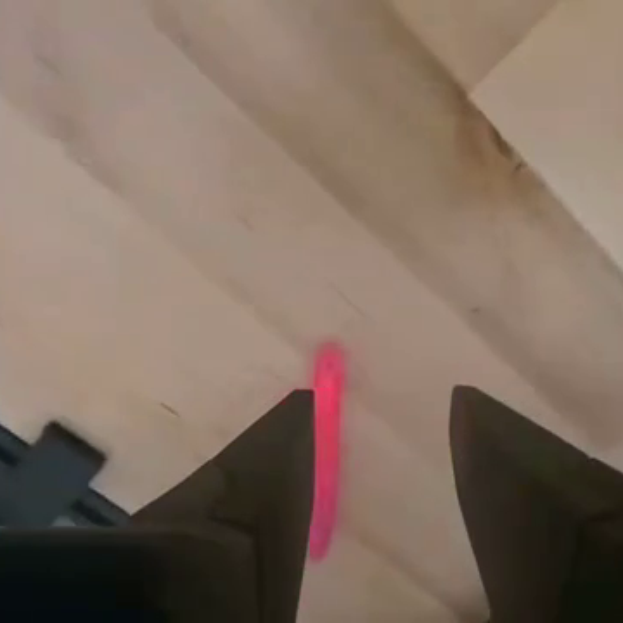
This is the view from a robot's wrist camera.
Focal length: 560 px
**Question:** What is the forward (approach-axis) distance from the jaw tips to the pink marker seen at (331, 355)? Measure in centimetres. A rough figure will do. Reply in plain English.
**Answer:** To be level with the pink marker seen at (331, 355), the gripper must still advance 8 cm.

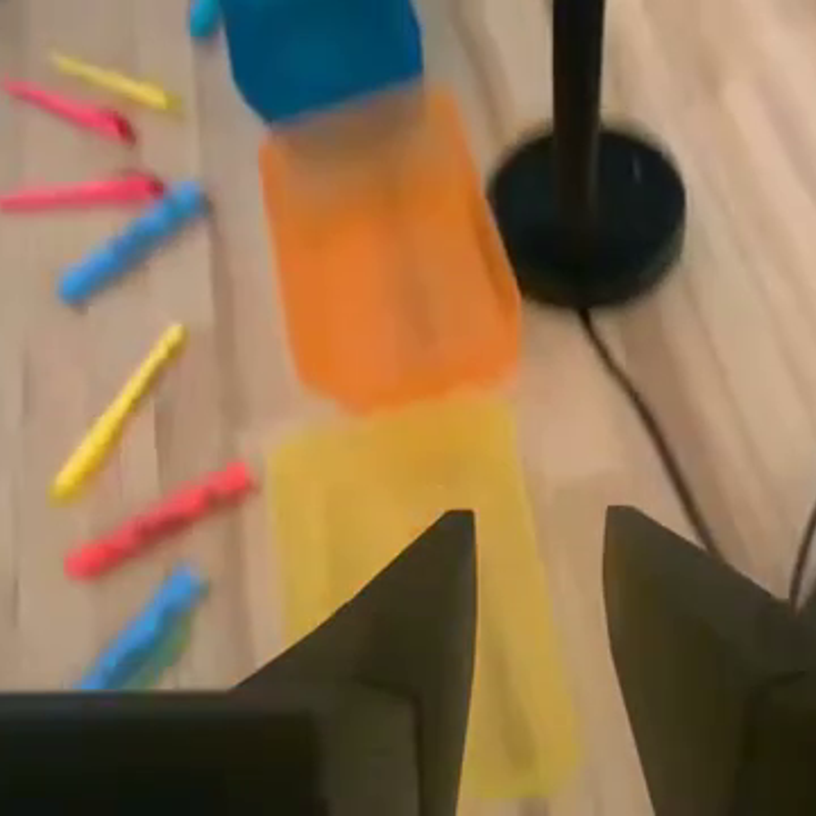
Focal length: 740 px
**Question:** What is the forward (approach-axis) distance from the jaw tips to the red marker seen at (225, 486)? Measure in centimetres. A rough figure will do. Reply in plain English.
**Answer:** To be level with the red marker seen at (225, 486), the gripper must still advance 29 cm.

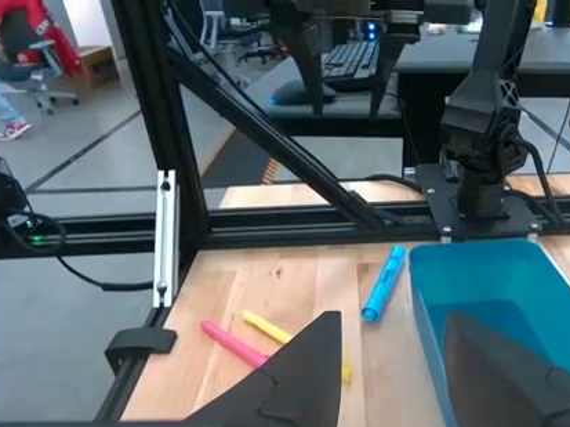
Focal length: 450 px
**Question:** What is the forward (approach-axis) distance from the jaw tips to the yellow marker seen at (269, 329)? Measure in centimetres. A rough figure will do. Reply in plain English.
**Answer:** To be level with the yellow marker seen at (269, 329), the gripper must still advance 28 cm.

